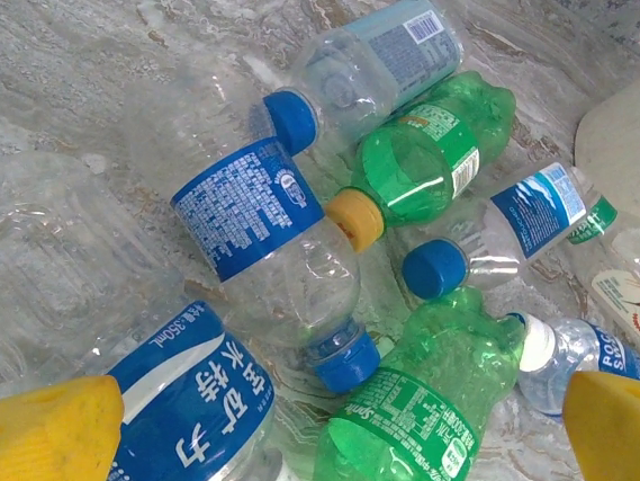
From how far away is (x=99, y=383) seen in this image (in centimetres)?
8.9

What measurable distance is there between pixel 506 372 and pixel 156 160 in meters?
0.187

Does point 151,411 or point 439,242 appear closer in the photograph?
point 151,411

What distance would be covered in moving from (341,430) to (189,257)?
0.105 meters

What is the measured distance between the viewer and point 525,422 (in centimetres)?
28.2

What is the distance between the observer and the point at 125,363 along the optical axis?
13.5cm

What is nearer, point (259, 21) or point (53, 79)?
point (53, 79)

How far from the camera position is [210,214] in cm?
17.7

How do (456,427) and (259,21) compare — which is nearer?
(456,427)

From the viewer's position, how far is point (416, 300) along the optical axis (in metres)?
0.270

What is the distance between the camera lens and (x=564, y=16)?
48.4 centimetres

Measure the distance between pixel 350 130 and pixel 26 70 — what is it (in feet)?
0.511

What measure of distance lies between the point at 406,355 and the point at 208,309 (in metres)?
0.097

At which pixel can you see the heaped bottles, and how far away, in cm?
[273, 221], 17.6 cm

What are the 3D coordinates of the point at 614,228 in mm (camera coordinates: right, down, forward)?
(245, -10, 356)

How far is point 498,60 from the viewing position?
392 millimetres

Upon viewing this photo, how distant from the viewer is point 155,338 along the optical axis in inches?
5.51

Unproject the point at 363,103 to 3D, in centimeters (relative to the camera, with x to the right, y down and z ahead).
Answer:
(2.3, -7.1, 22.5)
